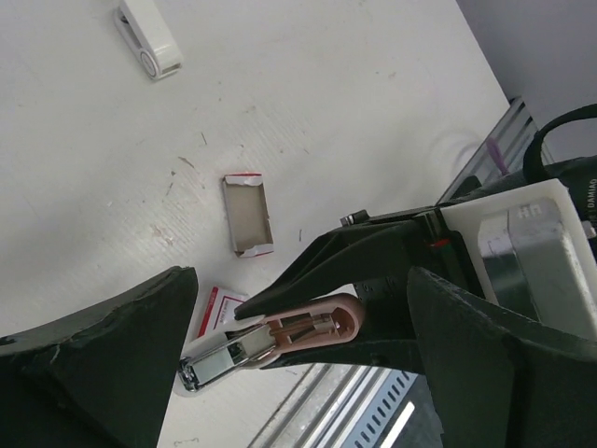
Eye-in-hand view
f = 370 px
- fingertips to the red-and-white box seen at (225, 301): 0.189 metres
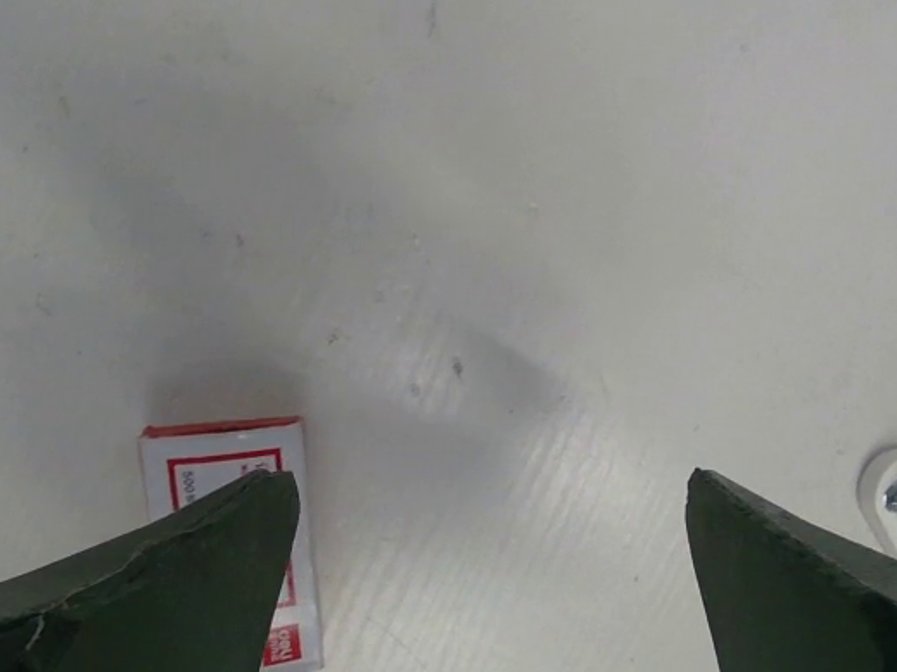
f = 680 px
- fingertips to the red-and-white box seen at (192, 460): 0.074 metres
